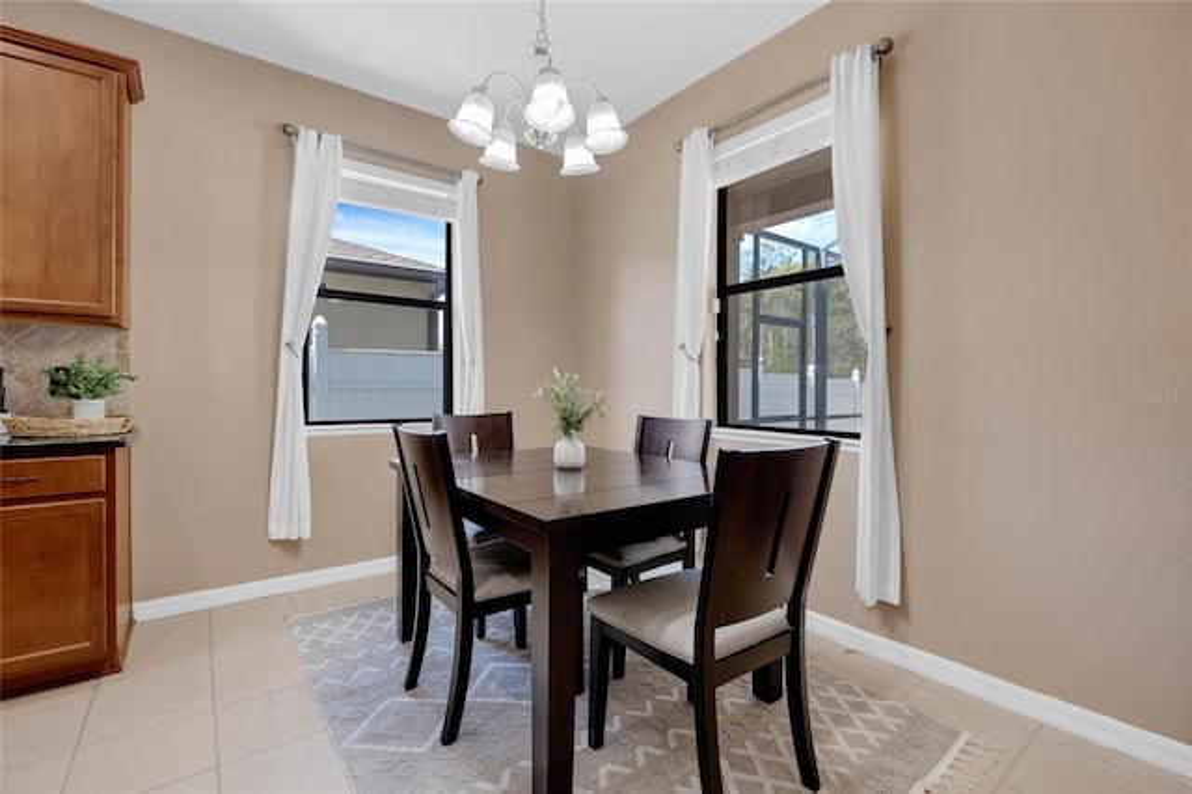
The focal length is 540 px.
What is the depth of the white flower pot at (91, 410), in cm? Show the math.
Edge pixels: (71, 410), (106, 408)
Actual span ≈ 13.9 cm
Span in the image = √((106 - 71)² + (410 - 408)²) = 35 px
Depth = focal length · actual span / span in the image = 540 · 13.9 / 35 = 214.5 cm
